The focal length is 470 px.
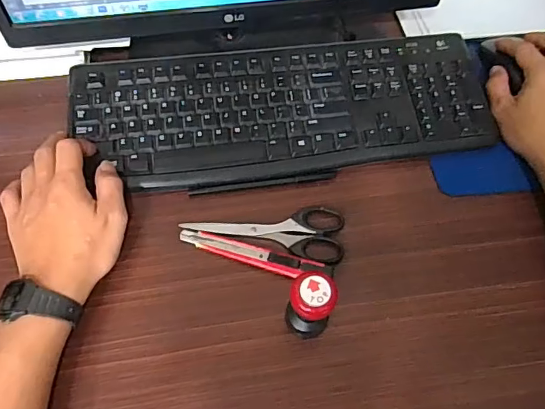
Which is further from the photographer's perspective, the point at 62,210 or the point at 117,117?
the point at 117,117

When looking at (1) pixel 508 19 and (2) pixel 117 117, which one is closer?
(2) pixel 117 117

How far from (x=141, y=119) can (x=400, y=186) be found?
0.898ft

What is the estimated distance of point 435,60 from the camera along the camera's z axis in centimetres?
52.3

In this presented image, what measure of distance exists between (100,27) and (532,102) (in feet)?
1.448

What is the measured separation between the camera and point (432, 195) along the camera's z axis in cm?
47.6

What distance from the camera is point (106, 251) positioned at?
15.61 inches

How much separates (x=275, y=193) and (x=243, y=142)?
62 millimetres

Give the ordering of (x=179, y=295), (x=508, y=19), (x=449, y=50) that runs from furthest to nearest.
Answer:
1. (x=508, y=19)
2. (x=449, y=50)
3. (x=179, y=295)

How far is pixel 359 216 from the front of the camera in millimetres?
461

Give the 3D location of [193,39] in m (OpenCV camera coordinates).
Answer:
(-0.093, -0.195, 0.549)

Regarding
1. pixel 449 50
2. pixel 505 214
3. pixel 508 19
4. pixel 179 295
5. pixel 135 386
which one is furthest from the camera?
pixel 508 19

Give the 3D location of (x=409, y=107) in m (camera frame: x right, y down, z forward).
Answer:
(0.145, -0.103, 0.495)

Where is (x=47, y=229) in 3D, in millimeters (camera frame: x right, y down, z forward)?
(-187, 20, 386)

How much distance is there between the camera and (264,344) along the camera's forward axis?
15.50 inches

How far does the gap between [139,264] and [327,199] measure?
7.47 inches

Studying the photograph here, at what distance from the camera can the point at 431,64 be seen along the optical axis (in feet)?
1.704

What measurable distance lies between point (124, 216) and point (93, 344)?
0.362 ft

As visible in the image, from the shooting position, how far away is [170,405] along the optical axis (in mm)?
368

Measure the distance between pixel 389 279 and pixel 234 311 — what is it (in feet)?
0.481

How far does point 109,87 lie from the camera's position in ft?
1.605

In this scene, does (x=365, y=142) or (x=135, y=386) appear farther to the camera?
(x=365, y=142)

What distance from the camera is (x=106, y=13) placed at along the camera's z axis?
43.9 centimetres
